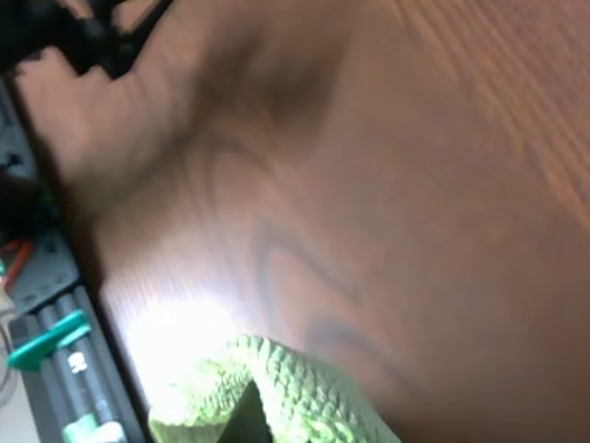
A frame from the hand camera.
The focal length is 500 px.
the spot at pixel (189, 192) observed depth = 48 cm
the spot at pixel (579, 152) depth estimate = 42 cm
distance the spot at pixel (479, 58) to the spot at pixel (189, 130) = 28 cm
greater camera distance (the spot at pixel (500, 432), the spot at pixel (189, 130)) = the spot at pixel (189, 130)
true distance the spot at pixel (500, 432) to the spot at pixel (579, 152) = 23 cm
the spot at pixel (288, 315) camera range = 42 cm
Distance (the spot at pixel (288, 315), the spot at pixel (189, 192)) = 15 cm
